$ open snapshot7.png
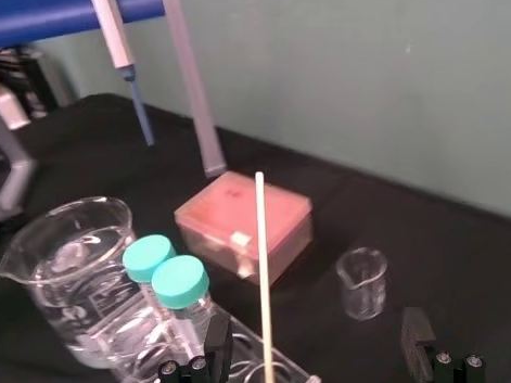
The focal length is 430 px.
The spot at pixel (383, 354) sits 34.3 centimeters from the camera.
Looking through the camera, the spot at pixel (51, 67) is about 162.3 centimeters away.
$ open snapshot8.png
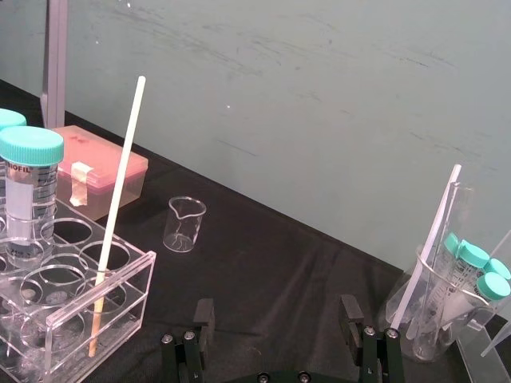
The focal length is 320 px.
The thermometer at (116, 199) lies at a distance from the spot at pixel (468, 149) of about 66.5 centimeters.
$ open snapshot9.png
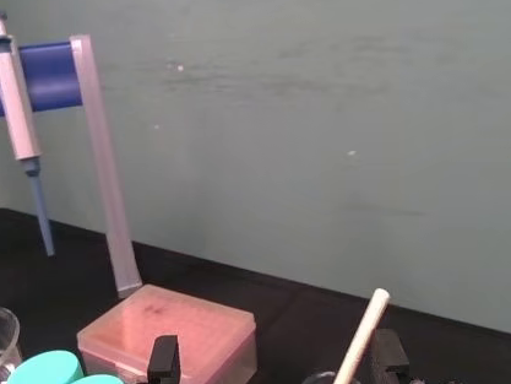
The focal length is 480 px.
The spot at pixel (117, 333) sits 37.3 centimeters from the camera.
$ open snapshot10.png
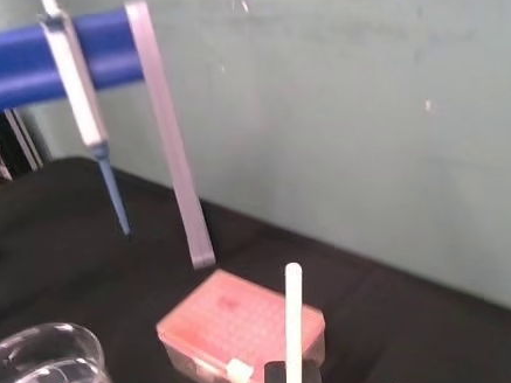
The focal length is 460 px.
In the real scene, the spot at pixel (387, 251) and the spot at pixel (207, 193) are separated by 47.4 centimeters, point to point.
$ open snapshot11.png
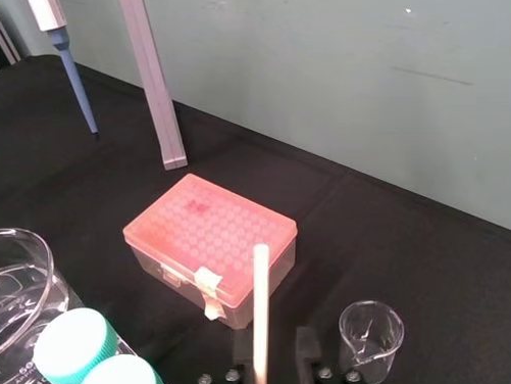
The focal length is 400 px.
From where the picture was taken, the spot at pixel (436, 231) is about 36.0 centimeters away.
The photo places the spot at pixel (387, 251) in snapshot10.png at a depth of 85.4 centimeters.
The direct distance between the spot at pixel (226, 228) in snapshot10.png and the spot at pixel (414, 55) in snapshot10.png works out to 35.4 centimeters.
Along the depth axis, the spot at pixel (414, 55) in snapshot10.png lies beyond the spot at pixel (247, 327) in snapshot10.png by 27.4 centimeters.
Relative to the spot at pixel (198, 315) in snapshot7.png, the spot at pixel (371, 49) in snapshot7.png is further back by 45.6 centimeters.
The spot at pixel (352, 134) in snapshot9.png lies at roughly 73.0 centimeters from the camera.
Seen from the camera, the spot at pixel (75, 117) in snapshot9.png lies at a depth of 108.0 centimeters.
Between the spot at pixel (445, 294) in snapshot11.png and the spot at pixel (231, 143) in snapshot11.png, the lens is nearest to the spot at pixel (445, 294) in snapshot11.png.
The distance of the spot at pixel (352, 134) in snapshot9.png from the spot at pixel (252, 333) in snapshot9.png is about 42.9 centimeters.
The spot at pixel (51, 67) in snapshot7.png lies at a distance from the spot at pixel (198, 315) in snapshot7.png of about 160.9 centimeters.
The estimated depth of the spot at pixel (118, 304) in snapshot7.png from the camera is 33.7 centimeters.
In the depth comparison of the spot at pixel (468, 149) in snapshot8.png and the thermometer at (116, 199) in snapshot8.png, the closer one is the thermometer at (116, 199) in snapshot8.png.
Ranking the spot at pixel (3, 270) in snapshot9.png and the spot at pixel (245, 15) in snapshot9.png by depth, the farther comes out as the spot at pixel (245, 15) in snapshot9.png.
